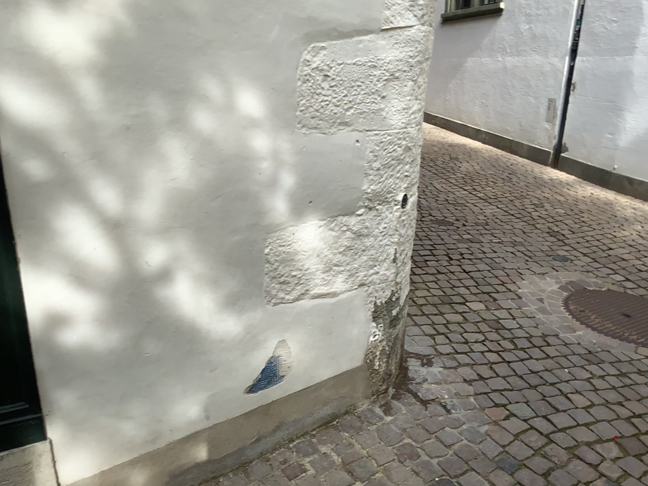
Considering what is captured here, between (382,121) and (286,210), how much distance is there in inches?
18.8

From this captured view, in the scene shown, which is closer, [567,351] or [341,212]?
[341,212]

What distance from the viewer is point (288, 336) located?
1.93 meters

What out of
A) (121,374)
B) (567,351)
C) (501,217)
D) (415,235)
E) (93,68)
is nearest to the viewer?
(93,68)

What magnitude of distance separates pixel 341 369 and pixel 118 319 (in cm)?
94

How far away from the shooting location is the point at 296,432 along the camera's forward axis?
2070 mm

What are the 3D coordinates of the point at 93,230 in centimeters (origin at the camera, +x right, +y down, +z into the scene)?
(-60, -3, 143)

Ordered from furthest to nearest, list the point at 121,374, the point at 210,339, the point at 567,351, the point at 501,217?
1. the point at 501,217
2. the point at 567,351
3. the point at 210,339
4. the point at 121,374

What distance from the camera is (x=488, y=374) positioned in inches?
99.5

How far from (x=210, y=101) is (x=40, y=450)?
1083 millimetres

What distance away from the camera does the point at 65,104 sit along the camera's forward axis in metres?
1.30

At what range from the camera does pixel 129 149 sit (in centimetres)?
142

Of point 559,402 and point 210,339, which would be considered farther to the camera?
point 559,402

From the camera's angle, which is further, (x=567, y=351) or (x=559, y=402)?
(x=567, y=351)

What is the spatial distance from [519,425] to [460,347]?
606mm

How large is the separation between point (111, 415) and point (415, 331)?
1.71 meters

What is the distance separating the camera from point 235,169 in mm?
1615

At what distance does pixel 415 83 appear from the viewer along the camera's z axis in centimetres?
194

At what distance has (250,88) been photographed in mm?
1566

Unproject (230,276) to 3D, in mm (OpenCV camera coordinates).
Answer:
(-282, 104, 1716)

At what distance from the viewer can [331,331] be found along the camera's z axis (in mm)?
2047

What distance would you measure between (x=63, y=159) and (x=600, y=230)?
4540mm

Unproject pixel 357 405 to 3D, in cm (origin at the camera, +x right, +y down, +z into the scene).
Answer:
(16, 67, 224)
